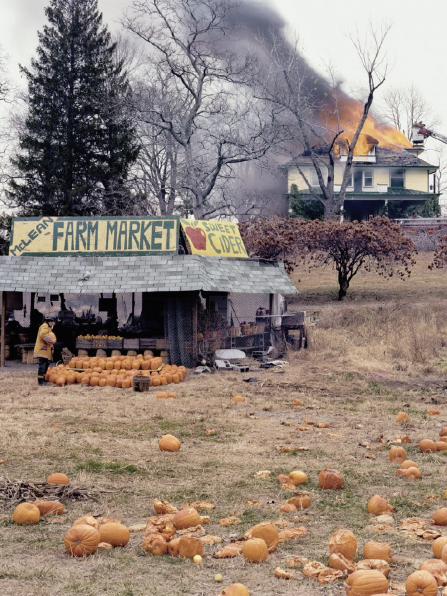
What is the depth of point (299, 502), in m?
7.79
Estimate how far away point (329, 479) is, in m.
8.58
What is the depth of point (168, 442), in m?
10.58
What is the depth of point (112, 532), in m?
6.48
